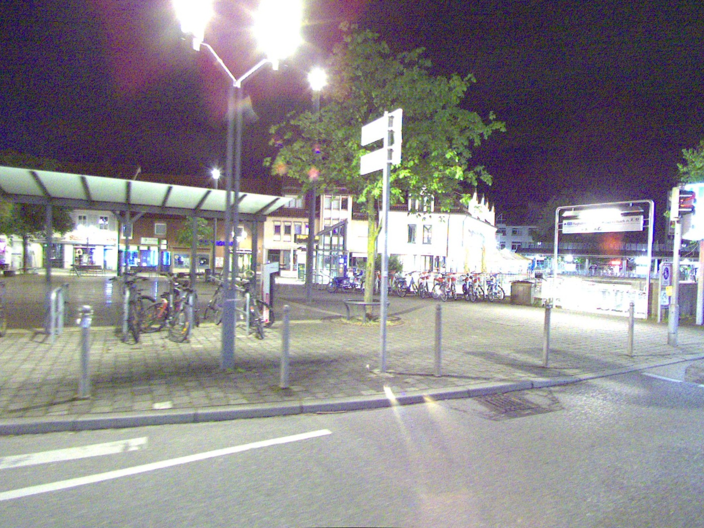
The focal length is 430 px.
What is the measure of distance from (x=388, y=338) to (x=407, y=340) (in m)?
0.36

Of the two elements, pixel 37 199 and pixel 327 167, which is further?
pixel 327 167

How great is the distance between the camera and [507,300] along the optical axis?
16.5 m

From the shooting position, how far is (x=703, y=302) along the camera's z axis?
14.6 metres

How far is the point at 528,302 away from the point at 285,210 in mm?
34294

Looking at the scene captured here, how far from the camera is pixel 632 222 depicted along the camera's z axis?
13.2 meters

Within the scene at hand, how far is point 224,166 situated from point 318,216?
41.7m

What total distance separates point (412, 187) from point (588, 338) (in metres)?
5.04

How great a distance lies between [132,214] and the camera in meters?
8.15

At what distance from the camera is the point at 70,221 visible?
39.5 meters

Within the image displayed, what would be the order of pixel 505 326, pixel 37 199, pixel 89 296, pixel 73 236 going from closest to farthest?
pixel 37 199, pixel 505 326, pixel 89 296, pixel 73 236

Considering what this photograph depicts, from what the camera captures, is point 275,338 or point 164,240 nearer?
point 275,338

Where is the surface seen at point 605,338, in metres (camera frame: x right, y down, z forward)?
(5.17, 1.47, 8.78)

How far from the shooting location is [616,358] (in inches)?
277

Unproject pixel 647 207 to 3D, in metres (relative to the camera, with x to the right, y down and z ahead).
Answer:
(8.81, -1.62, 12.83)

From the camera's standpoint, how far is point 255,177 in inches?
1999

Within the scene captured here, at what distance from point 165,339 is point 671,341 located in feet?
31.8

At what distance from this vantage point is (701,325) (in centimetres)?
1115

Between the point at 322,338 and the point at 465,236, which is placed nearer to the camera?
the point at 322,338

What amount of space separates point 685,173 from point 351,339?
1408 centimetres

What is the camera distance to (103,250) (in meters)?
46.2

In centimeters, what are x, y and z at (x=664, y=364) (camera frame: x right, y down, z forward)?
(494, 152, 678)

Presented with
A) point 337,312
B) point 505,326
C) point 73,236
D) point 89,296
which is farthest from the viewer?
point 73,236
